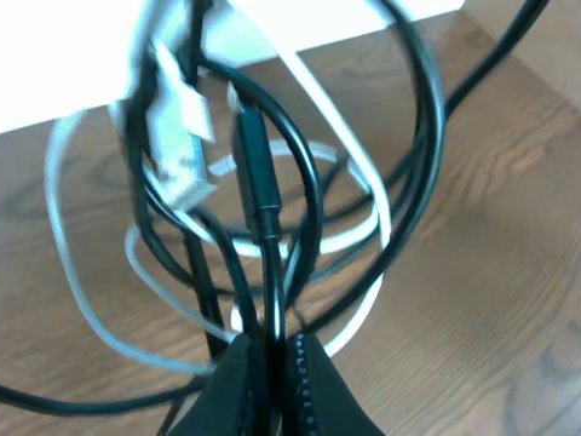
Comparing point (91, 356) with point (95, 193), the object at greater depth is point (95, 193).
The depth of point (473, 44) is 78 cm.
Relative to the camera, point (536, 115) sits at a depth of 70 cm.
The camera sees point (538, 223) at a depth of 56 cm.
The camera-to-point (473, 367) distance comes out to 42 cm.
